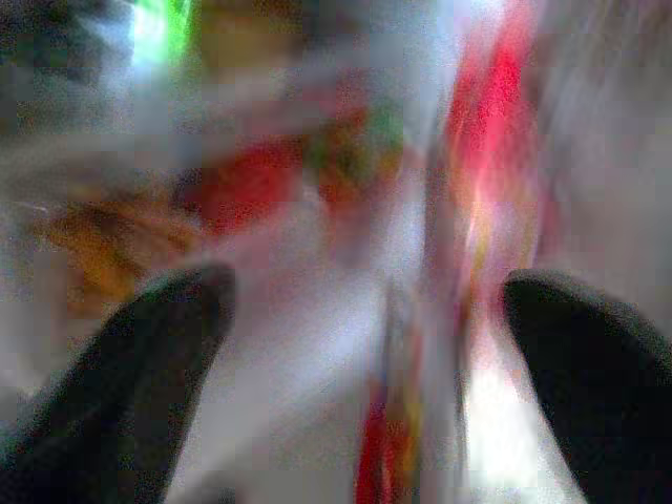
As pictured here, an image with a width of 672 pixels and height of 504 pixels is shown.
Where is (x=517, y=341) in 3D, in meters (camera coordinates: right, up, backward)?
(0.041, -0.022, -0.096)

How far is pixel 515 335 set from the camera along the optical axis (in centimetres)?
9.6

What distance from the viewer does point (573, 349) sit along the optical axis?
0.078 m

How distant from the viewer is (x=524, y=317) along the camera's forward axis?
9.2 cm

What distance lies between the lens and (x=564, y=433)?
8.2 cm

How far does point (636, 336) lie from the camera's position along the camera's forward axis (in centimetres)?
7.1

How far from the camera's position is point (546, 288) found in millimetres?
93

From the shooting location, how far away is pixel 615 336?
70 mm

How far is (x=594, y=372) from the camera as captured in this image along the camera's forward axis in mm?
73

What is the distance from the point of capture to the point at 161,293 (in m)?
0.077

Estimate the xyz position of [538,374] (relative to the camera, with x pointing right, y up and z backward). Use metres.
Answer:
(0.043, -0.027, -0.090)
